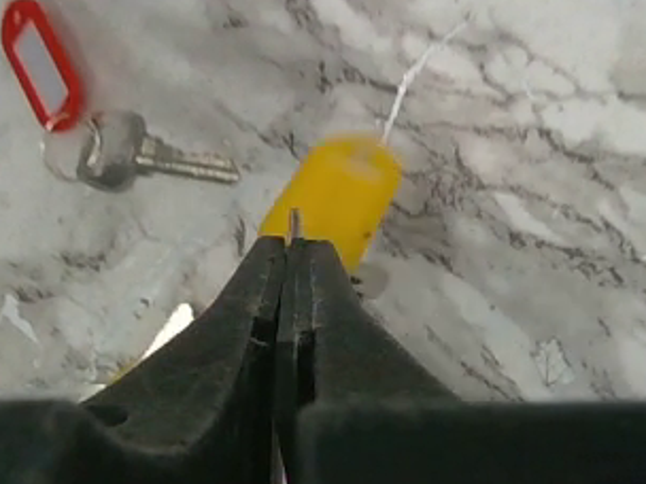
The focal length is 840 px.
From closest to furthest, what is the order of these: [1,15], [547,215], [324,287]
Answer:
[324,287], [547,215], [1,15]

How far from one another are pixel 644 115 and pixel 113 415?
0.570ft

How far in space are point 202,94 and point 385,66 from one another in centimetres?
5.6

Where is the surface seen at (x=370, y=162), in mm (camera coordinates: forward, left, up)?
(189, -11, 18)

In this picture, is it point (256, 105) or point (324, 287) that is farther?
point (256, 105)

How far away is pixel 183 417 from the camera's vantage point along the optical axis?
74 millimetres

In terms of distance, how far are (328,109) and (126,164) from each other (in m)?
0.064

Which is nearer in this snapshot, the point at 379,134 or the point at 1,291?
the point at 379,134

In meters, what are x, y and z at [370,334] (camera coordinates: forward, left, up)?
(0.099, -0.006, -0.011)

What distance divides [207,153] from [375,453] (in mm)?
216

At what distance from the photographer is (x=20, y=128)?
0.264m

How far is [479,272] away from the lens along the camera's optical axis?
0.716 feet

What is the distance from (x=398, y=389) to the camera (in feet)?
0.272

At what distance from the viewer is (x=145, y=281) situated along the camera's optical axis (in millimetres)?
246

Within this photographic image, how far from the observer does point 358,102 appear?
232mm

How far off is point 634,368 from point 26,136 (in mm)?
190

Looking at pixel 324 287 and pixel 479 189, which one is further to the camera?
pixel 479 189

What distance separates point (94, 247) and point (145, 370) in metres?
0.171

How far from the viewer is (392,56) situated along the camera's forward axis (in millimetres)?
230

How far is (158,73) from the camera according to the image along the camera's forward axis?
0.252m

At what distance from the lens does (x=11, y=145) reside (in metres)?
0.265

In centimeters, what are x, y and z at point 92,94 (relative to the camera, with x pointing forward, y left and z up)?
(25.8, 7.2, 4.6)

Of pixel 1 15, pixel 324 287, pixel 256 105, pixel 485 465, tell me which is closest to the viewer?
pixel 485 465
